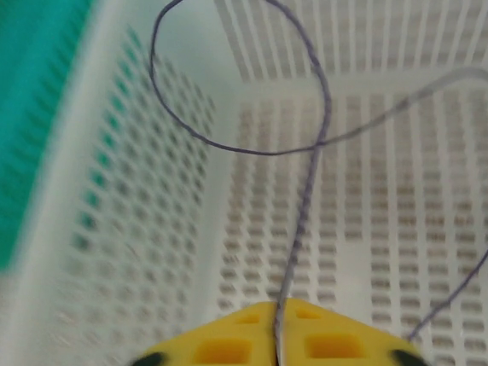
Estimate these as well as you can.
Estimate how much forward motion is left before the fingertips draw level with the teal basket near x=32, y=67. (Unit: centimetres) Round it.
11

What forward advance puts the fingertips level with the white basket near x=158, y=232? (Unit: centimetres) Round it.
9

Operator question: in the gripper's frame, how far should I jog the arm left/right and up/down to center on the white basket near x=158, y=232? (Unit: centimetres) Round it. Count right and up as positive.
[-7, -3]

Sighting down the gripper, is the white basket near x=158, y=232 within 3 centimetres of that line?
no

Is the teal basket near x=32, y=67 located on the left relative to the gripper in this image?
yes

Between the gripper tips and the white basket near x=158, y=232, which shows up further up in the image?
the white basket near x=158, y=232

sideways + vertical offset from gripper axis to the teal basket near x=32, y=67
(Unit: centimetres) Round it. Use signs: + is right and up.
[-13, 6]

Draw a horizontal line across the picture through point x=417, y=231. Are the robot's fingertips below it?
yes

